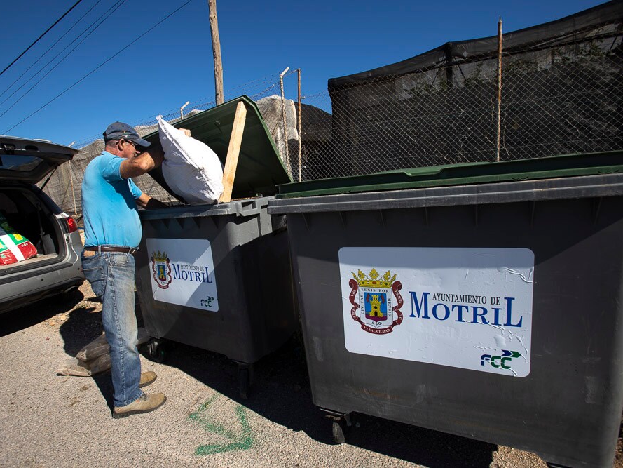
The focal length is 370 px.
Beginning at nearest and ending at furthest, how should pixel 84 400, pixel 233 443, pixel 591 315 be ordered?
pixel 591 315 → pixel 233 443 → pixel 84 400

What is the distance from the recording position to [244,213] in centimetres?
242

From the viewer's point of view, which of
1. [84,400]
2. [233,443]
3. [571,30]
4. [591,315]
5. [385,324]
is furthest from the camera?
[571,30]

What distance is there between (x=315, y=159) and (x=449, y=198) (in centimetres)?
553

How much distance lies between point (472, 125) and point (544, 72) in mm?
1122

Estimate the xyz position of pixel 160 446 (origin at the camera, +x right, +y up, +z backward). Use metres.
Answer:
(-0.93, -1.30, -2.21)

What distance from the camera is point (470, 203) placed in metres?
1.51

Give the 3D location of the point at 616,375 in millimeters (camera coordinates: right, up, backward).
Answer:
(1189, -550, -1463)

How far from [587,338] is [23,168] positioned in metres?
5.31

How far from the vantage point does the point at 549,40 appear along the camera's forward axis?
16.9ft

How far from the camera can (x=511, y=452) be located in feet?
6.53

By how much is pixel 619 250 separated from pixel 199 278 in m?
2.35

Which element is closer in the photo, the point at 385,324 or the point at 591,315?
the point at 591,315

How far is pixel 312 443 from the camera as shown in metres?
2.16

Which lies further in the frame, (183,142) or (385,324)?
(183,142)

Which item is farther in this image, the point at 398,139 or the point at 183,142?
the point at 398,139

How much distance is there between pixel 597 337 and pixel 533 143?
4899mm

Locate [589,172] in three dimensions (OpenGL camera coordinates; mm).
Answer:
(1020, 224, -1372)

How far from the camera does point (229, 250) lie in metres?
2.44

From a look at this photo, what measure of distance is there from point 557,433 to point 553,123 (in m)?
5.08

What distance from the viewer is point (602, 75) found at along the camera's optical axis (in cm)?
505

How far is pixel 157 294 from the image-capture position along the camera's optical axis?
2985 millimetres

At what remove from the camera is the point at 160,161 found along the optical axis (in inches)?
93.7
